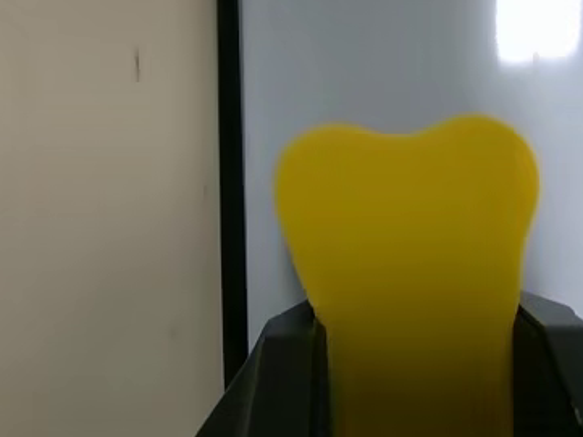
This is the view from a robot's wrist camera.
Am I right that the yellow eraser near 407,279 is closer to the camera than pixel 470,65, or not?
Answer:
Yes.
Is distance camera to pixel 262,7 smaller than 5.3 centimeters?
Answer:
No.
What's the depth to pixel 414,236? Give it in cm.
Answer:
8.2 centimeters.
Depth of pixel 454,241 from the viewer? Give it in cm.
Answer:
8.2 centimeters.
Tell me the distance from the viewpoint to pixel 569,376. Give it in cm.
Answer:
6.5 centimeters.
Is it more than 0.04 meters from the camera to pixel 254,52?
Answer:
Yes.
